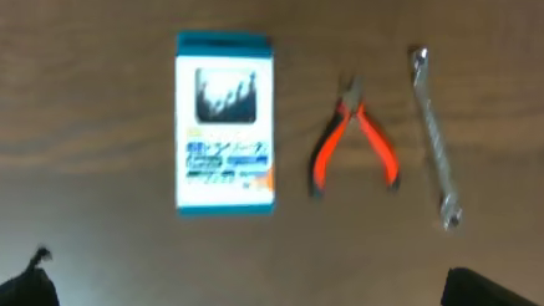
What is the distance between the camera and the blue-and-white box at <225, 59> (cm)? Approximately 31.4 centimeters.
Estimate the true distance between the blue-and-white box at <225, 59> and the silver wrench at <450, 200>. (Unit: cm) Approximately 23.6 centimeters.
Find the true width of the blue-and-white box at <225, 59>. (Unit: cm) Approximately 7.6 centimeters.
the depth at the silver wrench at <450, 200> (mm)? Approximately 362 millimeters.
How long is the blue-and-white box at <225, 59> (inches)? Approximately 5.8 inches.
